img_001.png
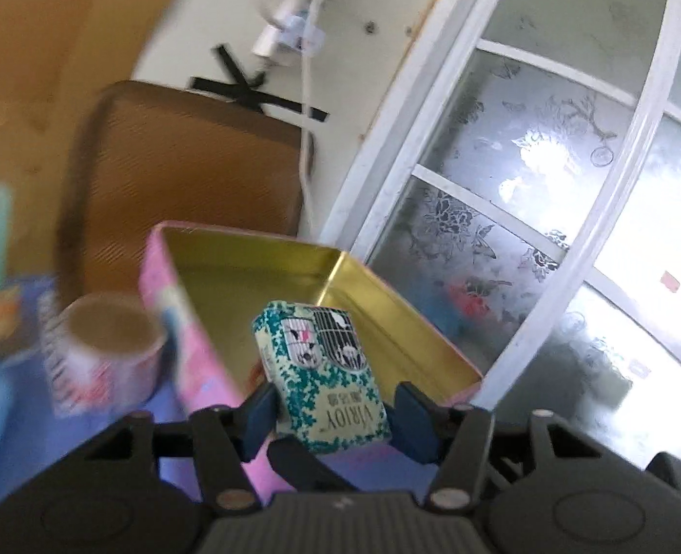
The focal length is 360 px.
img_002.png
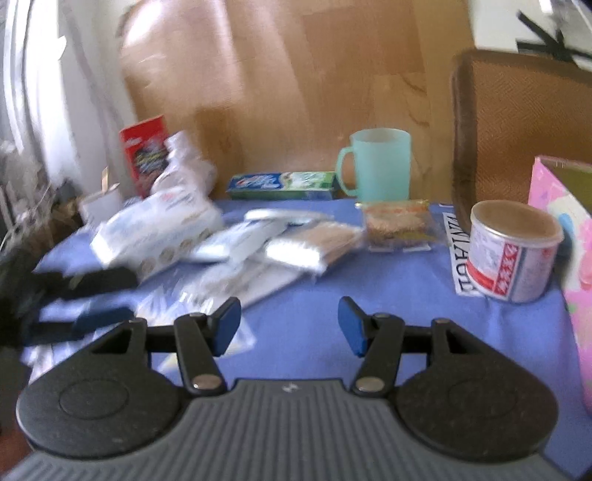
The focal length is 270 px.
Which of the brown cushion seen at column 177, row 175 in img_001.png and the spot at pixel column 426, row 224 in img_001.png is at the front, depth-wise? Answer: the brown cushion seen at column 177, row 175 in img_001.png
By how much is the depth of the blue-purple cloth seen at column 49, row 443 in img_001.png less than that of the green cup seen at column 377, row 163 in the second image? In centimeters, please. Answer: 16.1 centimeters
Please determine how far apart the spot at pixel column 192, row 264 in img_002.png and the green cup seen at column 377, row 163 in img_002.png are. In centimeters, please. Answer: 25.6 centimeters
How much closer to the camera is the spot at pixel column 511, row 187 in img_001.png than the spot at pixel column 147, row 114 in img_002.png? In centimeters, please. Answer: 7.6 centimeters
